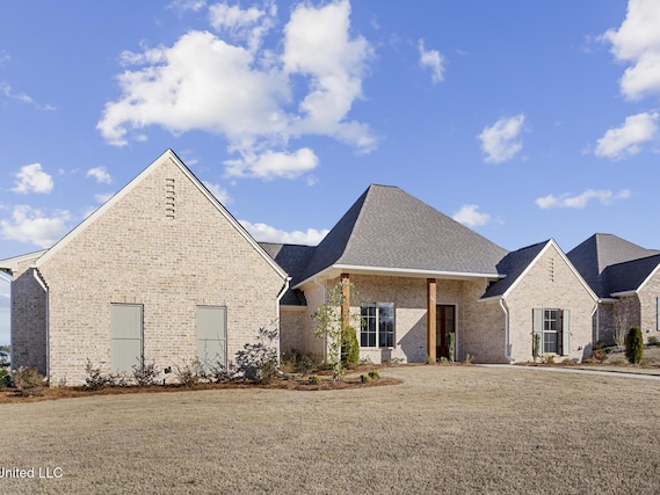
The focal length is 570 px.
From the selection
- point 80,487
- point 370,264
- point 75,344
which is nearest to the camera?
point 80,487

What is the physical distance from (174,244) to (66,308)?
375 centimetres

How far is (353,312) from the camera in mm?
23184

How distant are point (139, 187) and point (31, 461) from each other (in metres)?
11.4

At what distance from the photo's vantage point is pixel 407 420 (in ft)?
36.0

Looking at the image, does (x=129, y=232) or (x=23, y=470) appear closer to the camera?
(x=23, y=470)

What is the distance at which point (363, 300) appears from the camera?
23574 millimetres

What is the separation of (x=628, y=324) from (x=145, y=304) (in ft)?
83.5

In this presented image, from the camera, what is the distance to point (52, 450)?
9.19 meters

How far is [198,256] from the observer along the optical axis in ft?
61.6

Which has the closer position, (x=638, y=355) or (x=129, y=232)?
(x=129, y=232)

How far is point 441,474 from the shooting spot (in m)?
7.48

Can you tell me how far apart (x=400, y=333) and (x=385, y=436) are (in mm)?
14614

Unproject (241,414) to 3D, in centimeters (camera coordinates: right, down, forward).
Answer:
(-185, 352, 1197)

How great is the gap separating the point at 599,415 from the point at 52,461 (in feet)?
32.2

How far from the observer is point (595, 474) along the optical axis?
747 centimetres

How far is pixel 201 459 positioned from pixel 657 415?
8681 mm

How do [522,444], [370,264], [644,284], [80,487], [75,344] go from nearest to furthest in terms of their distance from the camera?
[80,487] < [522,444] < [75,344] < [370,264] < [644,284]

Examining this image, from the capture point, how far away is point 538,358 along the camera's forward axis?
76.6ft

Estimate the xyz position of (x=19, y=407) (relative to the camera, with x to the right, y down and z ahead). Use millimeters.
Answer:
(-7695, 3964, 14102)

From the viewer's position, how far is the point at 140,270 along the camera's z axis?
714 inches

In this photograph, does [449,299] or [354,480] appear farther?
[449,299]

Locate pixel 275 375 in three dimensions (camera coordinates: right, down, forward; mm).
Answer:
(-1786, 4184, 18646)
